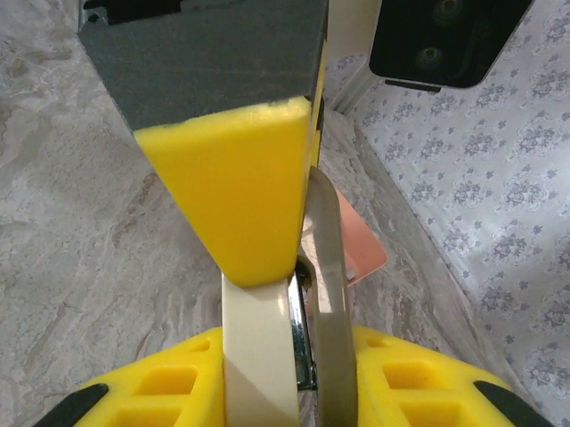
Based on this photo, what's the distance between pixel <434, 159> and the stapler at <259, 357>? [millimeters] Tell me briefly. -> approx 680 millimetres
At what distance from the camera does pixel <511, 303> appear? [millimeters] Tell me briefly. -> Maybe 535 millimetres.
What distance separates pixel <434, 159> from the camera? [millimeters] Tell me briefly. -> About 672 millimetres from the camera.
